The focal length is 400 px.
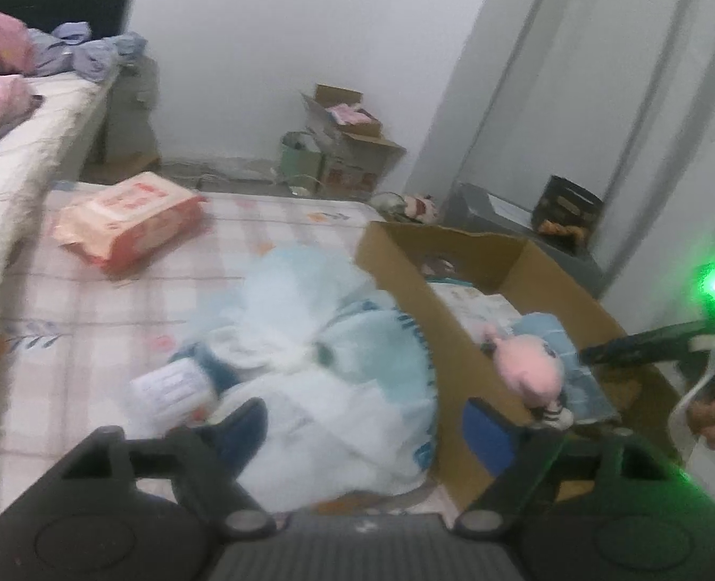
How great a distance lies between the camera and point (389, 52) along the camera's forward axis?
5.617ft

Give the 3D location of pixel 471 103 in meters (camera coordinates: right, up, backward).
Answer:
(0.491, 0.825, -1.545)

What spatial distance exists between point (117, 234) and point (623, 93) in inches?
62.09

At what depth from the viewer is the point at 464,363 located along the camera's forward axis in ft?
0.959

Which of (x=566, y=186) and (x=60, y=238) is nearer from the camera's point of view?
(x=60, y=238)

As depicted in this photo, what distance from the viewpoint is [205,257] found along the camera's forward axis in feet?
1.525

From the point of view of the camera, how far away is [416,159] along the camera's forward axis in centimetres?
164.8

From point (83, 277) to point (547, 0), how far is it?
1924 mm

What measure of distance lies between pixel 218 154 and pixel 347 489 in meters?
1.907

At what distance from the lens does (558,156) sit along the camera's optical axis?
1.361m

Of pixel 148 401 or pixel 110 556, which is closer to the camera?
pixel 110 556

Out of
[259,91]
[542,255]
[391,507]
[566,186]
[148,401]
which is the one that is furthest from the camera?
[259,91]

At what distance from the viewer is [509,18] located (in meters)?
1.316

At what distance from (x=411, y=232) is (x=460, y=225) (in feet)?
2.767

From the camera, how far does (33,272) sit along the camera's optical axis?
1.084 ft

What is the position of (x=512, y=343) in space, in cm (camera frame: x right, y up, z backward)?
(16.6, -5.7, -40.0)

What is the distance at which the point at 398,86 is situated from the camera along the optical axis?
1693 millimetres
